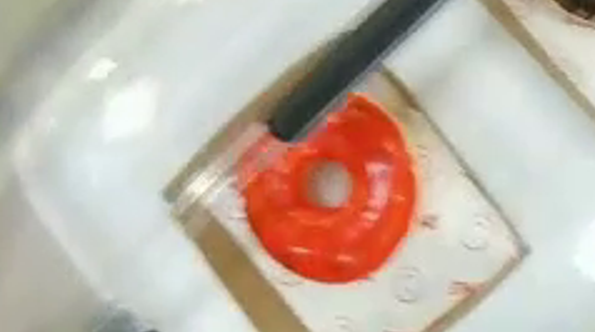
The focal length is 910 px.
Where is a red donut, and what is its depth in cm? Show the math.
Location: (338, 245)
Edges: (258, 237), (410, 161)
Size in pixels = √((410 − 258)² + (237 − 161)²) = 170 px
Actual size ≈ 8.1 cm
Distance = focal length × actual size ÷ size in pixels = 910 × 8.1 ÷ 170 = 43.4 cm
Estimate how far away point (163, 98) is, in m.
0.452
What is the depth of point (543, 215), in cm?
43.0
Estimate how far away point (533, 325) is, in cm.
43.1
